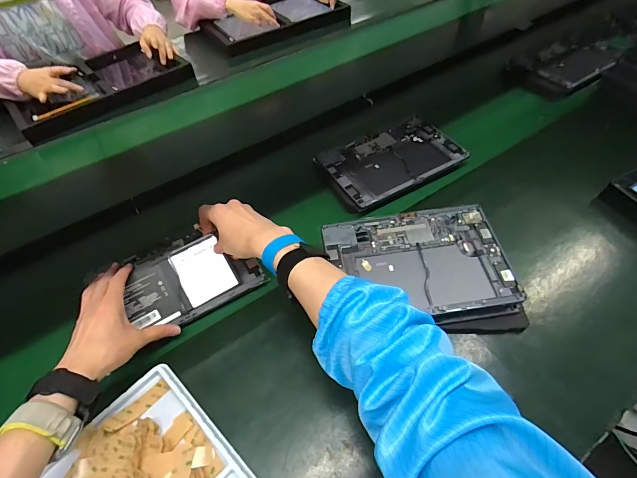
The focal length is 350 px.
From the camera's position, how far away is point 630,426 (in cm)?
57.7

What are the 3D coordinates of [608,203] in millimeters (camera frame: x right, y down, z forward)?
(497, -60, 594)

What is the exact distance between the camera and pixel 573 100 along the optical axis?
2.631 ft

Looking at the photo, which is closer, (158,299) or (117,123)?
(158,299)

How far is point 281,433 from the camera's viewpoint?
43.3 centimetres

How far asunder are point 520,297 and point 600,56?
32.45 inches

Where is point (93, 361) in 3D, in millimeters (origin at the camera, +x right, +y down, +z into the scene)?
(-242, 132, 374)

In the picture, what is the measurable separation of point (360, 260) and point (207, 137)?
857mm

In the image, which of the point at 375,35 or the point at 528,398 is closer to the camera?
the point at 528,398

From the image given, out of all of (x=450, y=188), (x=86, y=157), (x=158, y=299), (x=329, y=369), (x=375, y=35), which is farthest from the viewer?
(x=375, y=35)

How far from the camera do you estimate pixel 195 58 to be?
3.923 ft

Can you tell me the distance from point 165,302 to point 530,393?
51.5 centimetres

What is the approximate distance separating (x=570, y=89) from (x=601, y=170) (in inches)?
11.71

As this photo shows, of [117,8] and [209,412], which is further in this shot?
[117,8]

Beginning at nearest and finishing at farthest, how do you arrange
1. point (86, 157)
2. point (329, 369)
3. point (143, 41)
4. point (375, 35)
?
point (329, 369) < point (86, 157) < point (143, 41) < point (375, 35)

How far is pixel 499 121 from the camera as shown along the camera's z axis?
750 millimetres

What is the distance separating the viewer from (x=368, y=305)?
32.7 cm

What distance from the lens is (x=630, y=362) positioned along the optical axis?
0.45 meters

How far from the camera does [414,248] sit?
0.52 meters

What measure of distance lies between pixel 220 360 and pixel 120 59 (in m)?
1.07

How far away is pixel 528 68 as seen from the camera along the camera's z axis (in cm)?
87.2

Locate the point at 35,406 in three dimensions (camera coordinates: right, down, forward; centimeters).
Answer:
(-26.5, 15.7, 32.5)
